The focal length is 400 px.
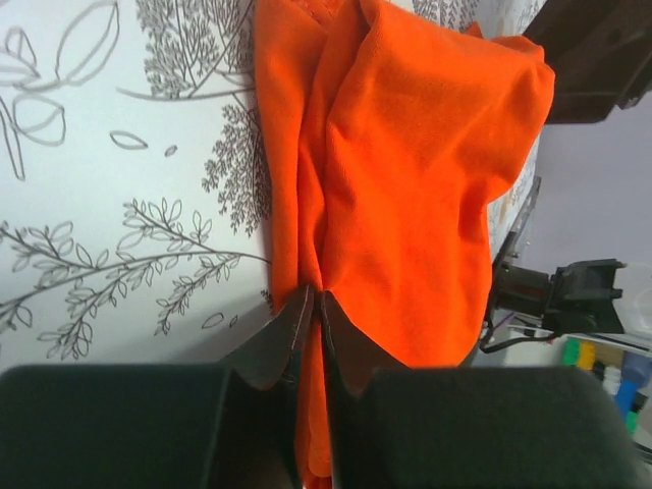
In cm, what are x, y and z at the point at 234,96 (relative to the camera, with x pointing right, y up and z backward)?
(-2.4, 4.3, -11.3)

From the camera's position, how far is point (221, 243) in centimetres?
12.1

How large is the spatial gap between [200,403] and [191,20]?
3.82 inches

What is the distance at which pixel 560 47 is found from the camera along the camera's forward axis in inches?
9.67

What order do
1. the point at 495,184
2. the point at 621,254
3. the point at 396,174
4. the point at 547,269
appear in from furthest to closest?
the point at 547,269 → the point at 621,254 → the point at 495,184 → the point at 396,174

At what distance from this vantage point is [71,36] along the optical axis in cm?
7.7

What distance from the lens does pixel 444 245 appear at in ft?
0.647

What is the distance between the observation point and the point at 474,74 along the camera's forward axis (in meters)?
0.143

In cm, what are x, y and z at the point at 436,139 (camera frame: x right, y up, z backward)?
(4.8, 4.4, -16.2)

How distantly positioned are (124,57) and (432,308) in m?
0.169

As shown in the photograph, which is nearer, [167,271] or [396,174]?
[167,271]

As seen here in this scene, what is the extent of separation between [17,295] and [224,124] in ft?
0.214

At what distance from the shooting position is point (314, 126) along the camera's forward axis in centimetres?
13.0

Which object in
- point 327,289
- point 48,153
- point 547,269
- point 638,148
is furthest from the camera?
point 547,269

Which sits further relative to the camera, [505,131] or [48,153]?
[505,131]

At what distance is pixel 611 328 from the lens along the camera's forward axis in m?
0.457

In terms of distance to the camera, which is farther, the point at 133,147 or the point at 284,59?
the point at 284,59

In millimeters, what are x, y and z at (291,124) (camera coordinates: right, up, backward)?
(-8, 38, -124)

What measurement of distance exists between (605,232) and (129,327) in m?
0.840

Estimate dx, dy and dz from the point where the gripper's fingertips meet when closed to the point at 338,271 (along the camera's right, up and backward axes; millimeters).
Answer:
(9, 9, -2)

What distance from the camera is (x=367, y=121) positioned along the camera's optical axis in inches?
5.42

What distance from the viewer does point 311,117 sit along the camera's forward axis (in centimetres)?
12.9

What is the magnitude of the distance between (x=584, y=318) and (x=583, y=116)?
29.5 cm

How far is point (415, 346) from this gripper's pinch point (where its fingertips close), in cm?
7.7

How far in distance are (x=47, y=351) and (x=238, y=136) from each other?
7.3 cm

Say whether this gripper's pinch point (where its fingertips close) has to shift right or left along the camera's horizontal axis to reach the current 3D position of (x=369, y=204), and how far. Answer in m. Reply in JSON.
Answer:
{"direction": "right", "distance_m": 0.021}

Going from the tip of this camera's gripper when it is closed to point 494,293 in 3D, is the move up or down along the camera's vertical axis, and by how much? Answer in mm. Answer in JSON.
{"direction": "down", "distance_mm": 43}
